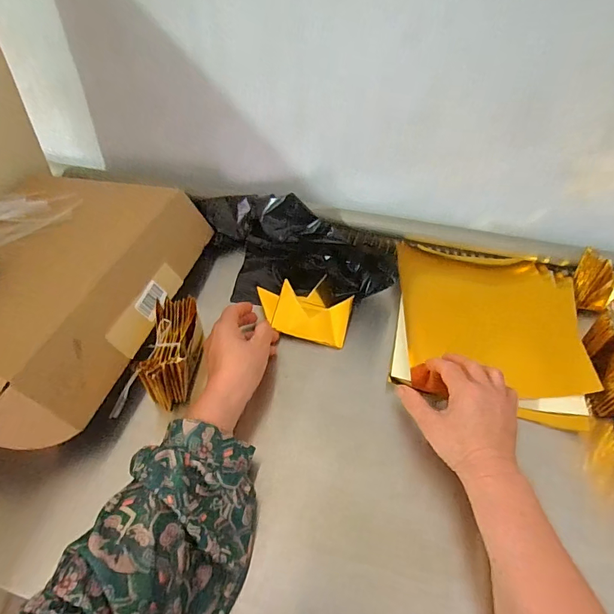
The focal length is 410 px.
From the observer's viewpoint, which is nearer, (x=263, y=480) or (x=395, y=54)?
(x=263, y=480)

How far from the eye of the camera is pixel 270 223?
0.598 m

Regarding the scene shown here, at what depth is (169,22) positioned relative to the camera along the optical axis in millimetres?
577

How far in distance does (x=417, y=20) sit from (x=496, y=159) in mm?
210

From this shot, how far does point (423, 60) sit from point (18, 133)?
598 mm

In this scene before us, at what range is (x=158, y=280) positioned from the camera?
0.534 m

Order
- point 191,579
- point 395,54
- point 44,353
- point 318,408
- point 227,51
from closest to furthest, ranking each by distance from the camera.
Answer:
point 191,579
point 44,353
point 318,408
point 395,54
point 227,51

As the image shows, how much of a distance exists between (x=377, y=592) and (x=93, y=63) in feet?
2.592

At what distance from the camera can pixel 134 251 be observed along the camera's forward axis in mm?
511

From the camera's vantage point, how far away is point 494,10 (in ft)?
1.567

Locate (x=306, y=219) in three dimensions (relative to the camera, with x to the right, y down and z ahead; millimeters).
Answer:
(-1, -126, 596)

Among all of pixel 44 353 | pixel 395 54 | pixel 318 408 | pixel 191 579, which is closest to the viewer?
pixel 191 579

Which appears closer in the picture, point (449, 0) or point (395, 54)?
point (449, 0)

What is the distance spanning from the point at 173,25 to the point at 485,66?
0.425 m

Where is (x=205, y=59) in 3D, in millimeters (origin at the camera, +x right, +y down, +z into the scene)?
(-147, -359, 598)

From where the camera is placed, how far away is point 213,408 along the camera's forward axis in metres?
0.407

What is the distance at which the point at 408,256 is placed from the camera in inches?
26.22

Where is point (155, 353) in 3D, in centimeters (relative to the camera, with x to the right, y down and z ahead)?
(-16.6, 5.2, 45.4)

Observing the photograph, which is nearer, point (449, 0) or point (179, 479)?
point (179, 479)

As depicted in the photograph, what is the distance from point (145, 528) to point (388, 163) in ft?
1.782

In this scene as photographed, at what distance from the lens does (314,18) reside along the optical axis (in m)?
0.523

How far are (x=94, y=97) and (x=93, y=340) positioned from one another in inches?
18.45

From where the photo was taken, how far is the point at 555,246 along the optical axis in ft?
2.014
